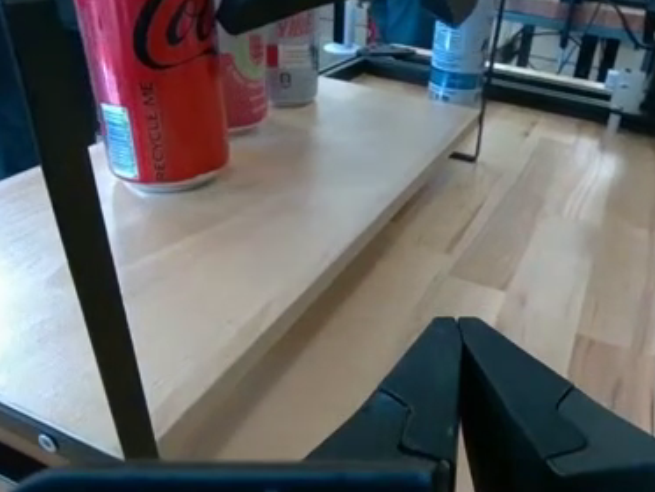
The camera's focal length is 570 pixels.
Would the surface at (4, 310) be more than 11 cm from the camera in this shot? Yes
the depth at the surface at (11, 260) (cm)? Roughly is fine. 27 cm
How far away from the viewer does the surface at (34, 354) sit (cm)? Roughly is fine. 22 cm
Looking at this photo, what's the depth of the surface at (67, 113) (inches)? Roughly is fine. 5 in
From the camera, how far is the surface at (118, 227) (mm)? 298 mm
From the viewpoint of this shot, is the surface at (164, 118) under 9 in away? No
